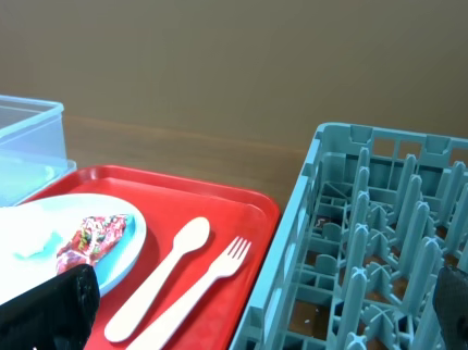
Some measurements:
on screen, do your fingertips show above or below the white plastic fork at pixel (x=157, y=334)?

The fingertips appear above the white plastic fork at pixel (x=157, y=334) in the photo.

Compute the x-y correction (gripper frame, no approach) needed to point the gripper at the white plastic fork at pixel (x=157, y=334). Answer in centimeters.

Move 8.7 cm left and 17.3 cm down.

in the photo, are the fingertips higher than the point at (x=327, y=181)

No.

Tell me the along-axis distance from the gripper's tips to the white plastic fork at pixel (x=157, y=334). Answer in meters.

The white plastic fork at pixel (x=157, y=334): 0.120 m.

